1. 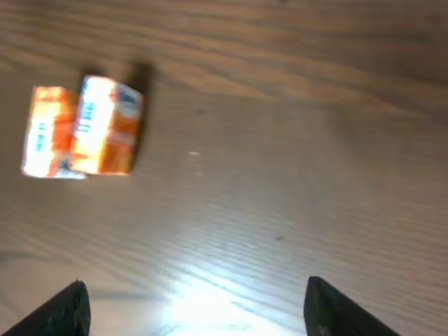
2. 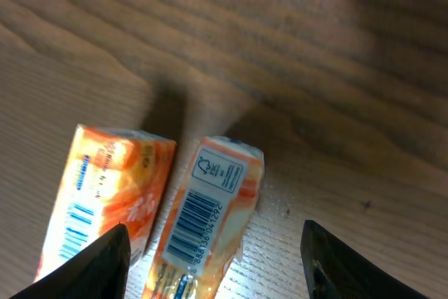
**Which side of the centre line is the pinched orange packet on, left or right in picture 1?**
left

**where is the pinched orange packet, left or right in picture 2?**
left

